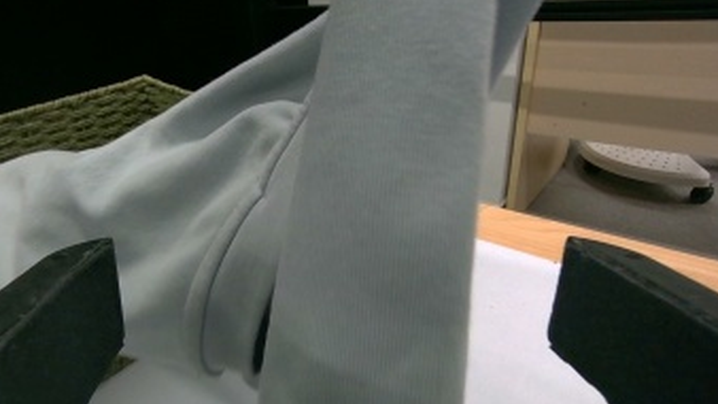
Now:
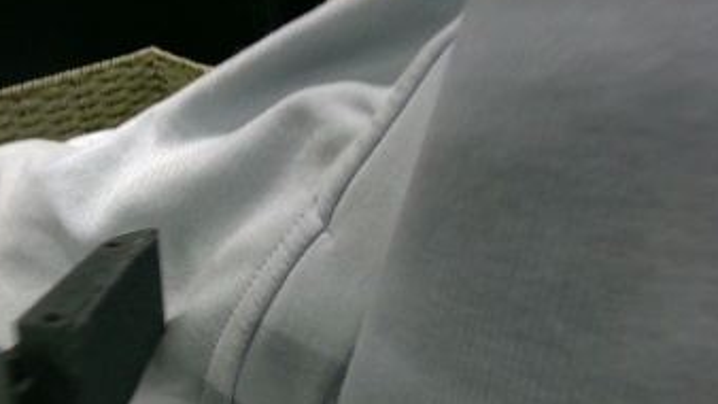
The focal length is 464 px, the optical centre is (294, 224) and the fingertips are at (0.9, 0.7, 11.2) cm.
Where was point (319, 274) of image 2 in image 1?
[259, 223]
